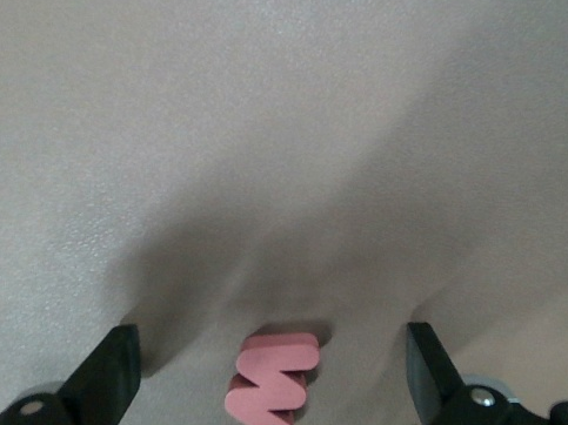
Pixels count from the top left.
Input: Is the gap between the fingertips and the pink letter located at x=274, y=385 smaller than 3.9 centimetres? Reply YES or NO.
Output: YES.
